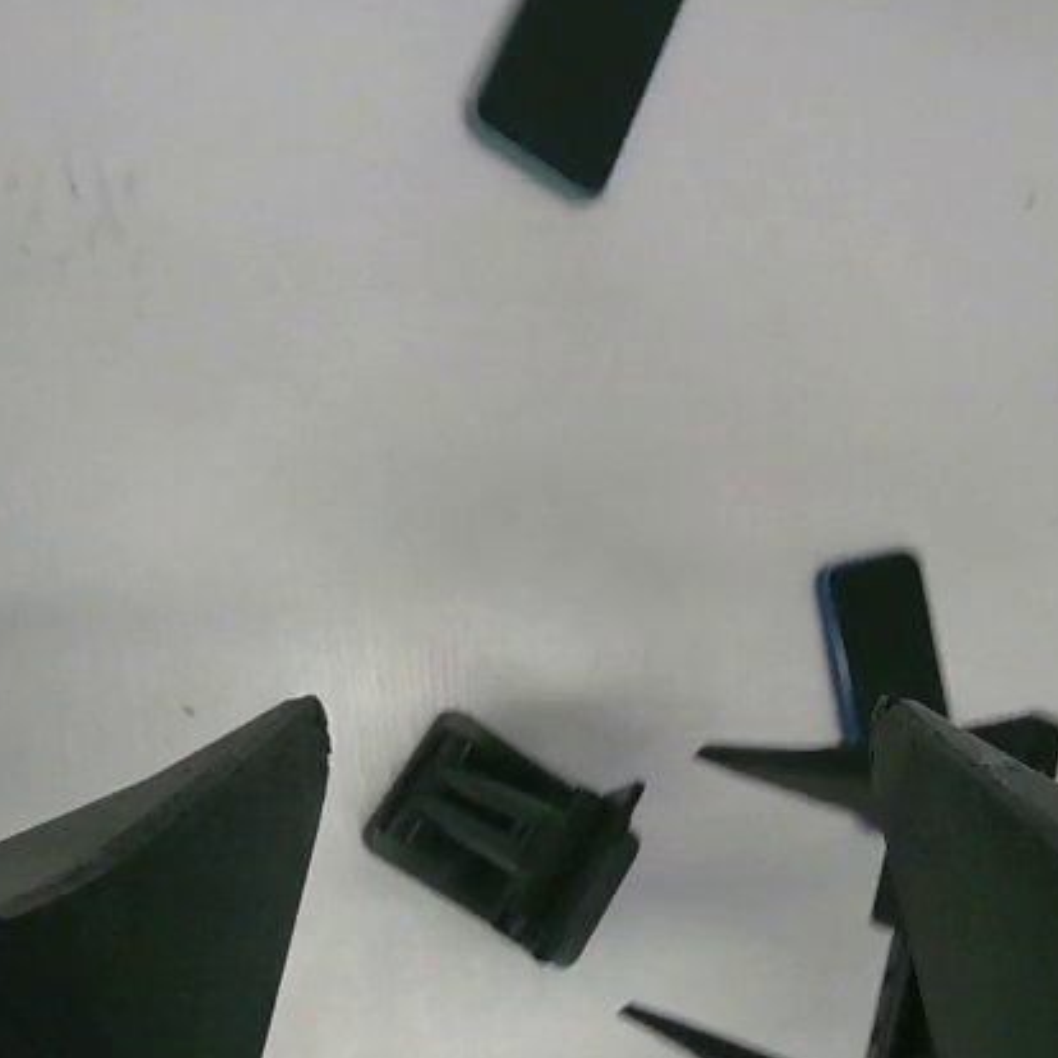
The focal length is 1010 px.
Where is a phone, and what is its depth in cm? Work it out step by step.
Position in the image: (566, 83)
Endpoints: (506, 31), (645, 89)
Span in pixels = sqrt((645 - 506)**2 + (89 - 31)**2) = 151 px
True span ~ 7.1 cm
Distance from the camera = focal length * true span / span in pixels = 1010 * 7.1 / 151 = 47.5 cm
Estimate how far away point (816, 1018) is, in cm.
51.5
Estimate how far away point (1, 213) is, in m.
0.364
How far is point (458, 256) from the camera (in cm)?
44.4
